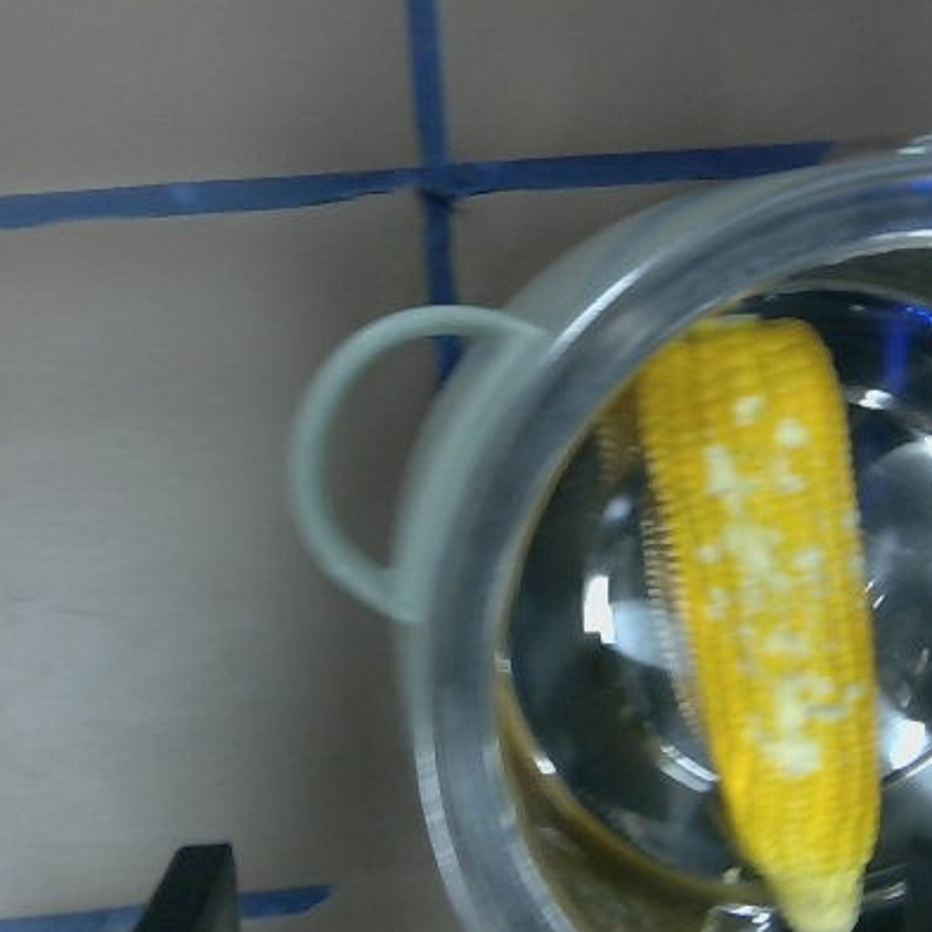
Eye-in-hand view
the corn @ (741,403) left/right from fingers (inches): 2.4 to the right
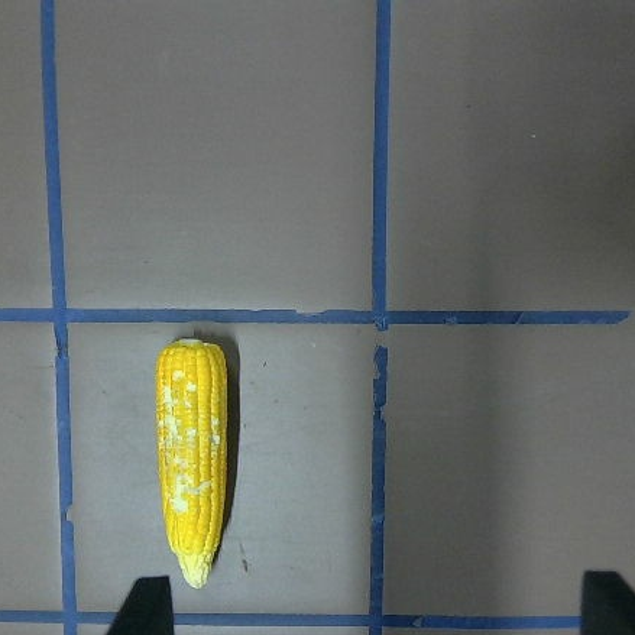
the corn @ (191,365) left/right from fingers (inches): 4.0 to the left
